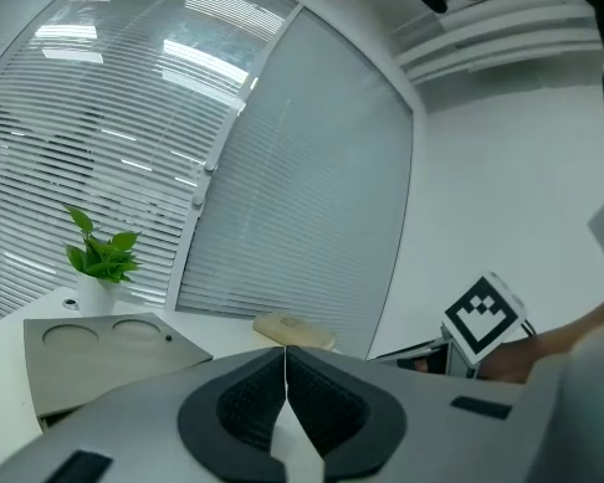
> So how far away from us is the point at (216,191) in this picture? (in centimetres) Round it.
53
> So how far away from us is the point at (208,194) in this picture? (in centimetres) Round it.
51
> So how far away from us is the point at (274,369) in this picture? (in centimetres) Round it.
9
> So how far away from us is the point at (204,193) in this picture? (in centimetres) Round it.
49
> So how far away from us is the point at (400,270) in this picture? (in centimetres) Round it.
112
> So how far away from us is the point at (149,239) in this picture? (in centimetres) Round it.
42
